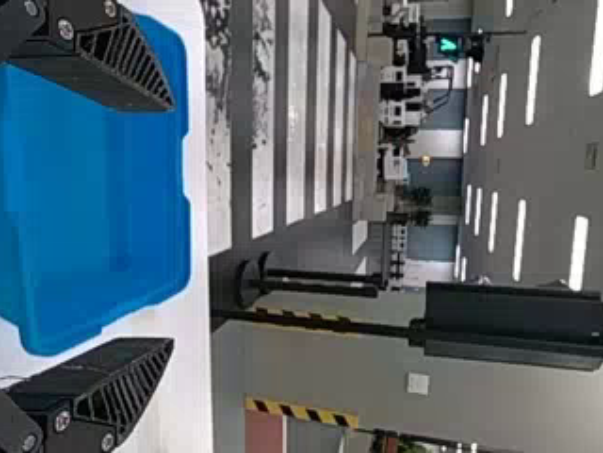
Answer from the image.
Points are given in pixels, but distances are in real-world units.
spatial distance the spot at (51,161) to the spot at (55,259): 0.1 meters
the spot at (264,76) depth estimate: 2.9 meters
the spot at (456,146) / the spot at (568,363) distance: 10.1 meters
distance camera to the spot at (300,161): 3.8 meters
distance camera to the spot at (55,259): 0.4 meters
